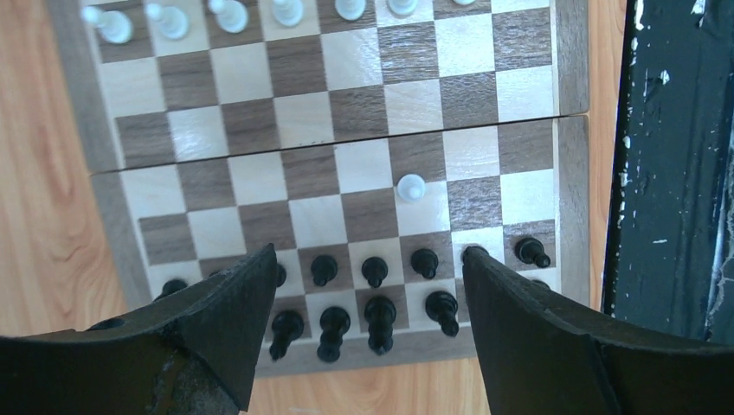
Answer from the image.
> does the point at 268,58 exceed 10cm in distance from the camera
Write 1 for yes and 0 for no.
1
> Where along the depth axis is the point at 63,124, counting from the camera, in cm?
about 23.6cm
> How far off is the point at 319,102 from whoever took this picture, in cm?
about 20.7cm
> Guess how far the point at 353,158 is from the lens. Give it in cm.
about 21.3cm
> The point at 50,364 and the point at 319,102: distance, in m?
about 0.180m
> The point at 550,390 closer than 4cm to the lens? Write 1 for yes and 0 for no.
0
